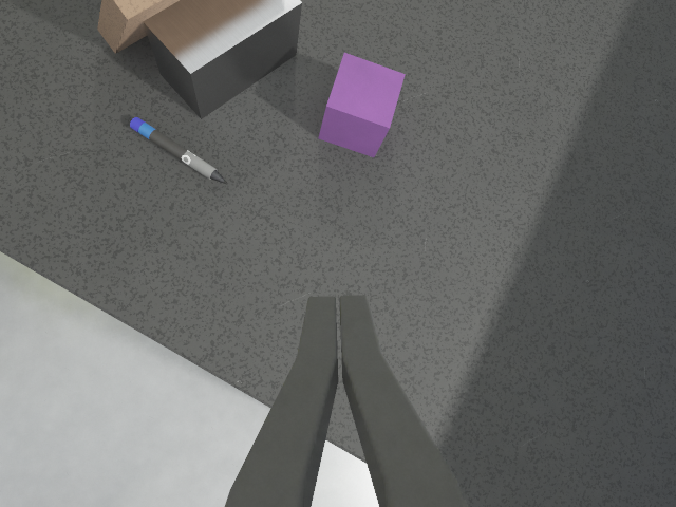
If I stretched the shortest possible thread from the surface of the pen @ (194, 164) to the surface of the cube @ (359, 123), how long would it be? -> 0.088 m.
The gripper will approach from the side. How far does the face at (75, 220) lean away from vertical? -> 90°.
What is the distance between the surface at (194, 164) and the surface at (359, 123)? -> 0.135 m.
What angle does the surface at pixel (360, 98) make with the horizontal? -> 0°.
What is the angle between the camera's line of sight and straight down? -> 17°.
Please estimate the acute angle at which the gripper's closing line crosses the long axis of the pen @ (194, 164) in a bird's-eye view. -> 34°.
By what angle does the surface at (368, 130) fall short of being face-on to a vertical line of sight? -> 90°.
